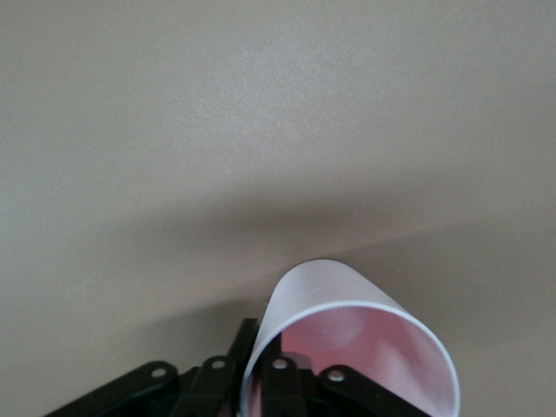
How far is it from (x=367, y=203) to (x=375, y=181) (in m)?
0.013

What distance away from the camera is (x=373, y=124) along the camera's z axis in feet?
0.584

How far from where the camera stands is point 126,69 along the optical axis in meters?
0.173

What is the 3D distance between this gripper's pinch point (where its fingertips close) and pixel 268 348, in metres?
0.033

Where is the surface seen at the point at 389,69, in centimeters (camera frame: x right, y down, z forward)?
(5.7, -7.4, 17.4)

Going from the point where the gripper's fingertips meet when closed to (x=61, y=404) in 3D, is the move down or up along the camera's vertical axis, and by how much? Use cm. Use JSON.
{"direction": "down", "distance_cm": 5.4}

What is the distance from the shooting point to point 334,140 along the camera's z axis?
17.9cm

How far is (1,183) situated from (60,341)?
9.6 cm

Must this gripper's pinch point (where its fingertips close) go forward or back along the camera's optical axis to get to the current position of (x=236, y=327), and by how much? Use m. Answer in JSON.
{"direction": "forward", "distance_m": 0.032}

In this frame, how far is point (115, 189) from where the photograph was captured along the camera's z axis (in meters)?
0.183

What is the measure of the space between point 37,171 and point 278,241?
0.136 meters

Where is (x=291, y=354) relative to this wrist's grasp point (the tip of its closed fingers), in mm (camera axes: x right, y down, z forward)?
(17, 19, 28)

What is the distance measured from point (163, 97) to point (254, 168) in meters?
0.060

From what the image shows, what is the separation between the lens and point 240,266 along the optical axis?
190 millimetres

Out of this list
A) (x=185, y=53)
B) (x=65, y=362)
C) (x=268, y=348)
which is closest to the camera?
(x=268, y=348)

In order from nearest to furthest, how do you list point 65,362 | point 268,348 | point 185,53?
point 268,348 → point 185,53 → point 65,362

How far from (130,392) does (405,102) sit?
0.574ft

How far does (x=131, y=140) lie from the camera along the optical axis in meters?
0.179

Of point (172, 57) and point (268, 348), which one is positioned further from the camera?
point (172, 57)

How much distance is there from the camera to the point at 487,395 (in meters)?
0.203

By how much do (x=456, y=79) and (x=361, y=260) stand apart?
0.108 metres

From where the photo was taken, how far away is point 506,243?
188mm

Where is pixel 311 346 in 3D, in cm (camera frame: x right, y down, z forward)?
(1.9, 8.1, 20.2)

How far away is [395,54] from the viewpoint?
17.3 centimetres

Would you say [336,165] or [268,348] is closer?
[268,348]

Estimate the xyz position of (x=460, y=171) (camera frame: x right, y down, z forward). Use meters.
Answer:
(0.098, -0.022, 0.182)

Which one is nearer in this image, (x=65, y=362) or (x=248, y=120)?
(x=248, y=120)
